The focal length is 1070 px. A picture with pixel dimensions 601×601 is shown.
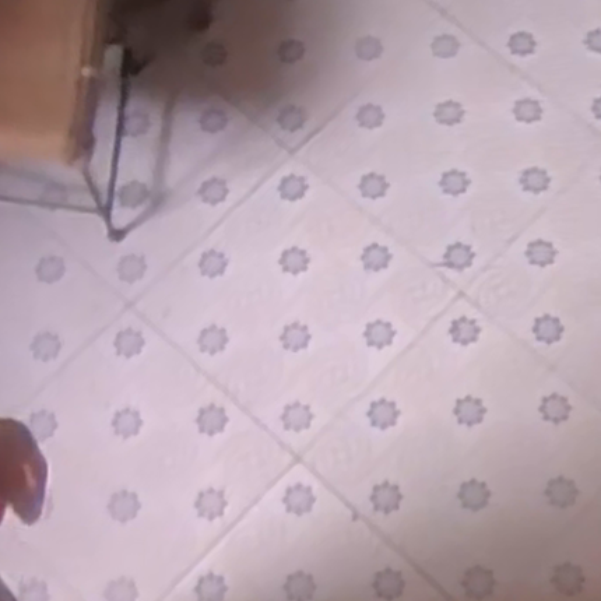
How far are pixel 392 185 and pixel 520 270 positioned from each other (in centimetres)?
19.8

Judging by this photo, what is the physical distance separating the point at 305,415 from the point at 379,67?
49.7cm

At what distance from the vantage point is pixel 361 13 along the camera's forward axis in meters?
1.510

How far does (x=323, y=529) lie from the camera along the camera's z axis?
1230 mm

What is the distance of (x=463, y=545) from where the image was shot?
1.198 metres

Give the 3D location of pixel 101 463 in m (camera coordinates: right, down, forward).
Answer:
(-0.241, 0.197, 1.290)

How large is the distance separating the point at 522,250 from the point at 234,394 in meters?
0.401

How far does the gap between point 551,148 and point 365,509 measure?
1.745ft

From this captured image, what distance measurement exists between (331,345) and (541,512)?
32.3 cm

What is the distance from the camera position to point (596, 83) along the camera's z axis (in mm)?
1433

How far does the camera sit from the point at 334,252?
1367 millimetres

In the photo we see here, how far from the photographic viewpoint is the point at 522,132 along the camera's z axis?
1.417 meters

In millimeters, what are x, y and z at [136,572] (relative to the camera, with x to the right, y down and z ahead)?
(-192, 317, 1233)

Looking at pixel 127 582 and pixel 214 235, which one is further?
pixel 214 235

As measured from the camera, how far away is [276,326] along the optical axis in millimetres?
1343

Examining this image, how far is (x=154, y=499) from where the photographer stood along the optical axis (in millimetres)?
1267

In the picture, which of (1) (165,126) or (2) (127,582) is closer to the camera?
(2) (127,582)

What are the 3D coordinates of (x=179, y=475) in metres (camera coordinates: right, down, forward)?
(-0.145, 0.210, 1.277)

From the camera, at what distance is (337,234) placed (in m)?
1.371

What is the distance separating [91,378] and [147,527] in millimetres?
201

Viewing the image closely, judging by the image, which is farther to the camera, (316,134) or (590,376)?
(316,134)
